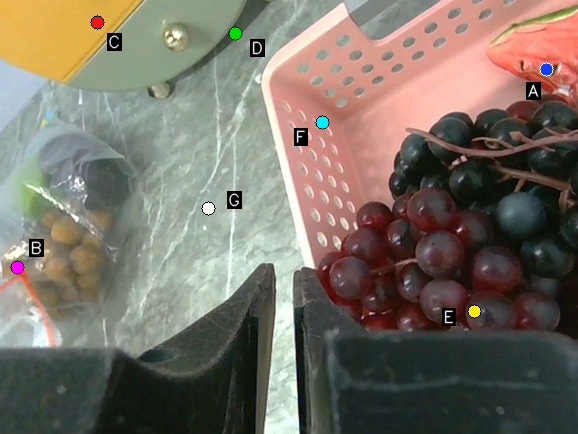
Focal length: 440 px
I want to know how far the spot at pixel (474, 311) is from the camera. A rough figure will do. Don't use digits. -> Sixteen centimetres
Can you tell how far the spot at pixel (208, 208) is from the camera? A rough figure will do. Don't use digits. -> Forty centimetres
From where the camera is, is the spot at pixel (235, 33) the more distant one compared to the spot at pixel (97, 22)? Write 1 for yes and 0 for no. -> 1
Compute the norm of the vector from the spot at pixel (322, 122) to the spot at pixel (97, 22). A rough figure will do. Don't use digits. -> Twenty centimetres
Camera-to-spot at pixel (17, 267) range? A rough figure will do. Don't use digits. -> Forty-three centimetres
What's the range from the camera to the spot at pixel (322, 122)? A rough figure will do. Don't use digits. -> Twenty-nine centimetres
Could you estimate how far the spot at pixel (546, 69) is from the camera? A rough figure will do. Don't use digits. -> Twenty-three centimetres
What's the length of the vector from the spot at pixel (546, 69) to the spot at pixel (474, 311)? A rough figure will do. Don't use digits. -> Fifteen centimetres
